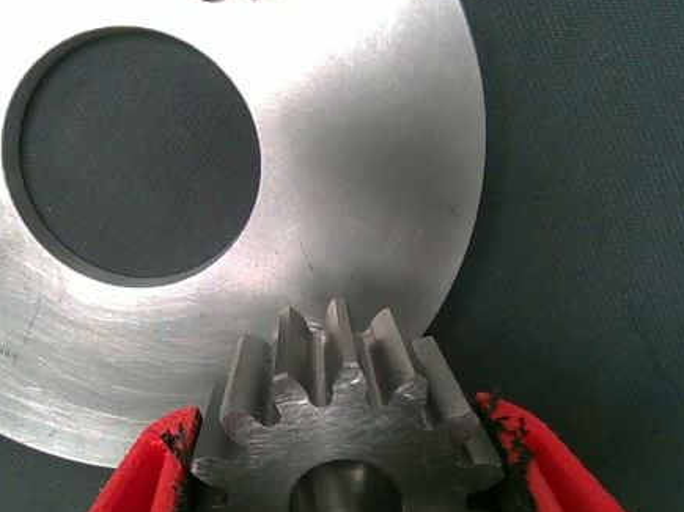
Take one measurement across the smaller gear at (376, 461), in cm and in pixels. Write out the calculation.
True size ≈ 4.0 cm
Edge pixels: (194, 466), (499, 458)
Size in pixels = √((499 − 194)² + (466 − 458)²) = 305 px
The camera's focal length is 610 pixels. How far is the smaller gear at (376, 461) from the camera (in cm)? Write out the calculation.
Depth = focal length × true size / size in pixels = 610 × 4.0 / 305 = 8.0 cm
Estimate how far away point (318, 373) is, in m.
0.084
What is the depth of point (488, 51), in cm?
11.9
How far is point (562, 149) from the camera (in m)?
0.125
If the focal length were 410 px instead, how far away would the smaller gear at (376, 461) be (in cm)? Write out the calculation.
Depth = focal length × true size / size in pixels = 410 × 4.0 / 305 = 5.4 cm
